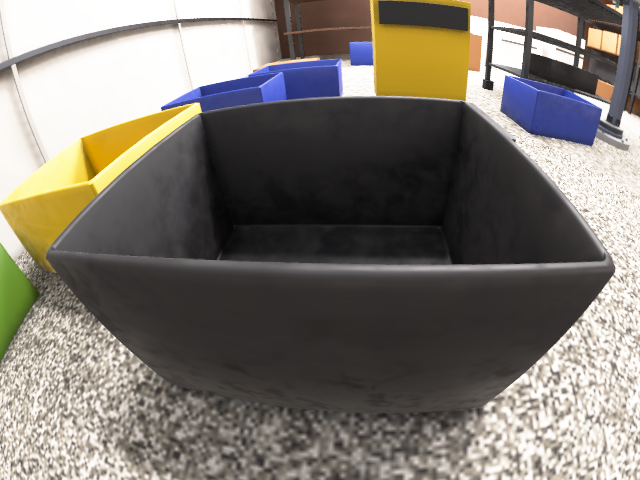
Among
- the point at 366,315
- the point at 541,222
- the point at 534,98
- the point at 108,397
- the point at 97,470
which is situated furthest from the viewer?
the point at 534,98

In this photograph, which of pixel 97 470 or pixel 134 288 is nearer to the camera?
pixel 134 288

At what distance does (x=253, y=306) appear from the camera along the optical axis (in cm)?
16.9

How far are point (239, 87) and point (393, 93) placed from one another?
732mm

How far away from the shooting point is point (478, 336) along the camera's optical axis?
0.169m

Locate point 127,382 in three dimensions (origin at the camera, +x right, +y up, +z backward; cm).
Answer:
(-32.3, -23.9, -36.0)

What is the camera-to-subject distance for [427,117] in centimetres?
41.6

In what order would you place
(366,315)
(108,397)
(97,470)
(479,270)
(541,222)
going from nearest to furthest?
(479,270), (366,315), (541,222), (97,470), (108,397)

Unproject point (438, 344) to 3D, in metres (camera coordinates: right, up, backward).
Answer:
(0.083, -0.073, -0.179)

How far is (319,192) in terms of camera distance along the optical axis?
54.2cm

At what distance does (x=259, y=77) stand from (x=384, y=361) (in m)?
1.348

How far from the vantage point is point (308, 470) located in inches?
10.59

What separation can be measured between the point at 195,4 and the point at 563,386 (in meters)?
2.921

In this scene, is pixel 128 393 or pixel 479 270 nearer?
pixel 479 270

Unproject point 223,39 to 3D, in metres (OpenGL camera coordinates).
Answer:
(-0.948, 1.970, -2.204)

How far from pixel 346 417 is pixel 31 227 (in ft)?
2.685

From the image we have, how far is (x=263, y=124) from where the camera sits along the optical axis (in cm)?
45.9

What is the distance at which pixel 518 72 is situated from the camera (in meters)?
1.324

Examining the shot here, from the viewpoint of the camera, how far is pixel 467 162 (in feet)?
1.310

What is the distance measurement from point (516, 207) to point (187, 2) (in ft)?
8.425

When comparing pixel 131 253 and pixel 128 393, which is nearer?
pixel 131 253

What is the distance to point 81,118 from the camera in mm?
939

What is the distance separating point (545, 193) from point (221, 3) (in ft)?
10.336
